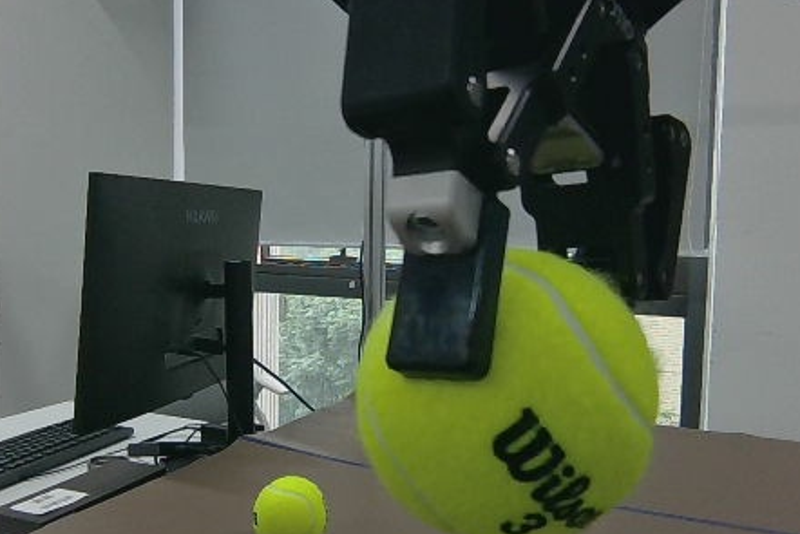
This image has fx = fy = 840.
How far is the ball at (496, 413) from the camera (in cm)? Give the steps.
Real size: about 8.4 cm
Opposite edges: (375, 472), (646, 342)
Size in the image = sqrt((646 - 375)^2 + (472 - 342)^2) = 301 px
Distance = focal length * real size / size in the image = 840 * 8.4 / 301 = 23.4 cm
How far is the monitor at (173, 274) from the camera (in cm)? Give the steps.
Real size: about 30.8 cm
Opposite edges: (165, 404), (179, 182)
Size in the image = sqrt((179 - 165)^2 + (404 - 182)^2) = 222 px
Distance = focal length * real size / size in the image = 840 * 30.8 / 222 = 116.5 cm
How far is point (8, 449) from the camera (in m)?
1.32
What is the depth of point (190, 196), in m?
1.20
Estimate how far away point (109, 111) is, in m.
2.58
